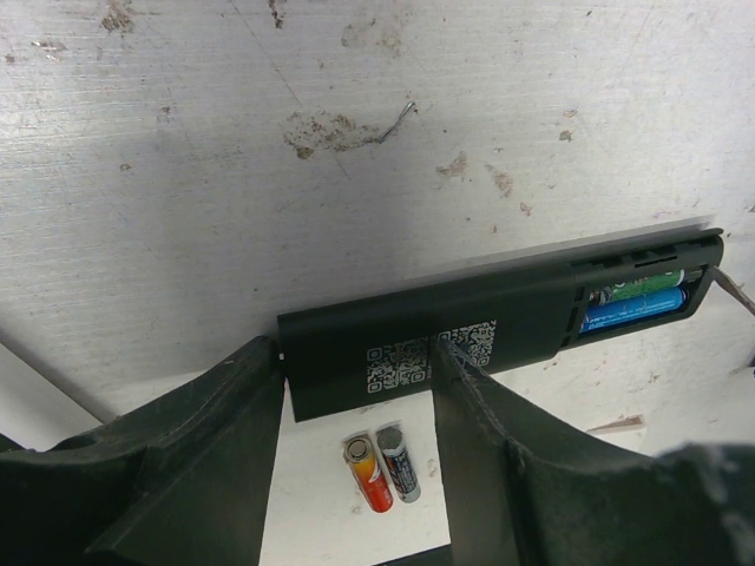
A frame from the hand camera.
1. Which is closer to the manipulator's fingertips, the reddish battery at 369,475 or the black remote at 488,324?
Of the two candidates, the reddish battery at 369,475 and the black remote at 488,324, the one nearest the TCP is the black remote.
2. Gripper needs to go left or right to reach the dark battery at 399,464?
The dark battery at 399,464 is positioned to the gripper's right.
